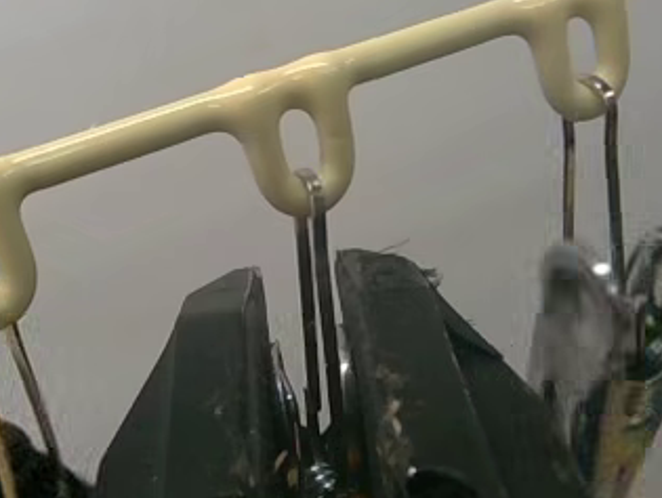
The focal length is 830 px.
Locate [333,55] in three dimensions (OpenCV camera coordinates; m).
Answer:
(0.000, -0.029, 0.125)

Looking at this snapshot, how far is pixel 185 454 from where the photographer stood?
0.069m

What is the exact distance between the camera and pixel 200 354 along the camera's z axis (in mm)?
82

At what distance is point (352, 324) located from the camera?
8.5 cm

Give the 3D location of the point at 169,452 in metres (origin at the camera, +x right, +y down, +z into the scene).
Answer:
(-0.014, 0.017, 0.069)

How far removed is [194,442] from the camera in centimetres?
7.0

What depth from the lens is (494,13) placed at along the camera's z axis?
14.7cm

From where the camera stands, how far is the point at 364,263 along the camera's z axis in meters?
0.099

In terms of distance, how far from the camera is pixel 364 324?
8.3cm

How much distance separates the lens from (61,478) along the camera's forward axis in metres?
0.171

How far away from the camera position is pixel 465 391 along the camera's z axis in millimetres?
74

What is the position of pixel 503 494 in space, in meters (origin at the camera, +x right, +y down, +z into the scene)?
(0.013, 0.019, 0.066)
